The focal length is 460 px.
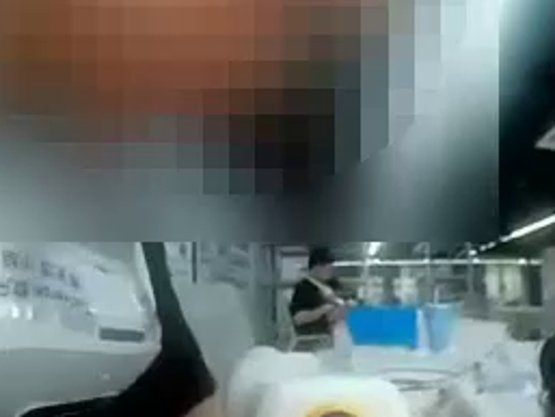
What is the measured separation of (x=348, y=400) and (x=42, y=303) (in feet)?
0.404

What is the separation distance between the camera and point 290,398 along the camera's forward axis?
17.1 cm

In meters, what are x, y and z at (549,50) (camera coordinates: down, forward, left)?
(-1.190, 2.604, -1.715)

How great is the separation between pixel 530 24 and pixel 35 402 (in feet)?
10.014

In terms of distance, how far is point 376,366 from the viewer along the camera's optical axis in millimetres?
1060

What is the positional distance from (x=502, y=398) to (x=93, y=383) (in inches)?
27.10

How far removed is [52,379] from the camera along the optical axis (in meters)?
0.145

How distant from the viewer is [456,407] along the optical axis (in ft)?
1.663

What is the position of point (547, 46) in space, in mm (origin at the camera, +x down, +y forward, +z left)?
(-1205, 2573, -1678)

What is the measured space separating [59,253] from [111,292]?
0.034 m

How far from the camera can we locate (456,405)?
1.674ft

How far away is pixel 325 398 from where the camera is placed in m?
0.169

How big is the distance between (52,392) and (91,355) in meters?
0.021

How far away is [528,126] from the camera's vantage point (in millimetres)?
3633

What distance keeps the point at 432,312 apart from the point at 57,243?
4.406 feet

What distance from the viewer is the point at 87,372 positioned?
0.531 ft

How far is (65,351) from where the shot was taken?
0.479 feet

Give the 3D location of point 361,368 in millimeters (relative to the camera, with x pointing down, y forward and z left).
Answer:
(387, 1047, -200)
